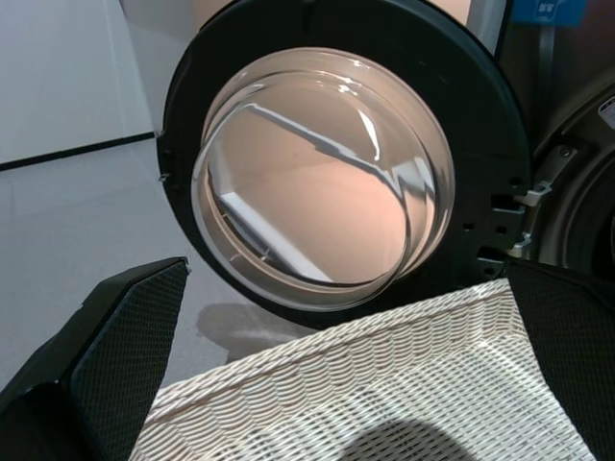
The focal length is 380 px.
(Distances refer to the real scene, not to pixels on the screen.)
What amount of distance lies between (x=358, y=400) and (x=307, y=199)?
201 millimetres

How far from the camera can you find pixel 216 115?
398mm

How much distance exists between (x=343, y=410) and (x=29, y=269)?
1.03 m

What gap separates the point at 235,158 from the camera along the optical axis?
40.3 centimetres

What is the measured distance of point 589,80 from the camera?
0.32 m

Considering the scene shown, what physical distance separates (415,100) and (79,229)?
3.767 ft

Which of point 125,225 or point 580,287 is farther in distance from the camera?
point 125,225

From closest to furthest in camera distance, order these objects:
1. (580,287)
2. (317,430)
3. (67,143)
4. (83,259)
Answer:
1. (580,287)
2. (317,430)
3. (83,259)
4. (67,143)

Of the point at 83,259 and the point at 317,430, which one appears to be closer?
the point at 317,430

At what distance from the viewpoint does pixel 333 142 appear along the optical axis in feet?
1.17

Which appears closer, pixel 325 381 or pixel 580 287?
pixel 580 287

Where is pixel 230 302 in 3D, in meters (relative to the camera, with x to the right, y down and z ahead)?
(-0.181, 0.160, 0.892)

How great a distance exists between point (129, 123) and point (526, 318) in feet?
6.18

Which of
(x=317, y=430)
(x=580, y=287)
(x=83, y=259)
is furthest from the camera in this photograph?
(x=83, y=259)

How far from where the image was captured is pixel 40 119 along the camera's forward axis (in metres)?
1.50

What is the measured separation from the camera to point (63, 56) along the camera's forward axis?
4.680 ft

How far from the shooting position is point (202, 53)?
0.39 m

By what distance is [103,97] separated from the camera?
1.57 meters

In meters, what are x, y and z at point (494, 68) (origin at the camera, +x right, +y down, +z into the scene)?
(0.164, -0.145, 0.326)

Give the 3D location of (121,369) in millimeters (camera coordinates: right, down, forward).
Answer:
(-37, 27, 75)

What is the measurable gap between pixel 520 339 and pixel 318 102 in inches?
13.52

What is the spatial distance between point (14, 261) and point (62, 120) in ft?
2.58

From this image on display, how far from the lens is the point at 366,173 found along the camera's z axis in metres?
0.36
